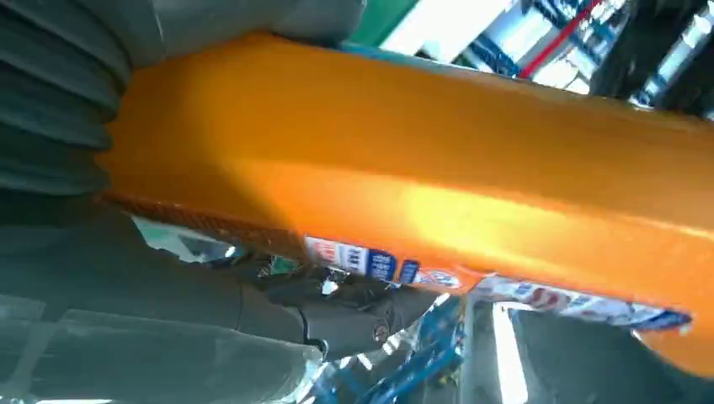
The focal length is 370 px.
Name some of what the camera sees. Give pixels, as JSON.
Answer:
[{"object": "bottle", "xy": [438, 177]}]

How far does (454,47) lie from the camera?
41.68 inches

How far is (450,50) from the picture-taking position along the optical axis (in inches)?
41.45
